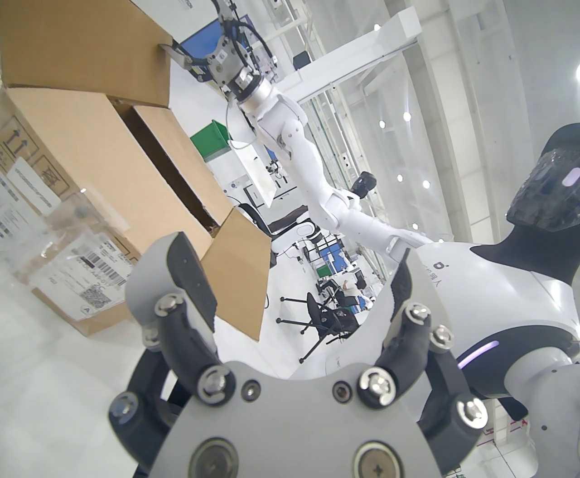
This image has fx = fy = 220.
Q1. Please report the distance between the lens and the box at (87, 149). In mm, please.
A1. Roughly 197 mm.

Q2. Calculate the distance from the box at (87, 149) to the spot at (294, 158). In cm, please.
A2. Roughly 34.1 cm.

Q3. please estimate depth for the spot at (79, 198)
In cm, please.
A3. Roughly 18.7 cm.

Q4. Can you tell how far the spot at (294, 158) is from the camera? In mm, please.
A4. Roughly 459 mm.

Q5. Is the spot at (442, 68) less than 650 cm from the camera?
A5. Yes.

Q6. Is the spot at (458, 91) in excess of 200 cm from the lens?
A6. Yes.

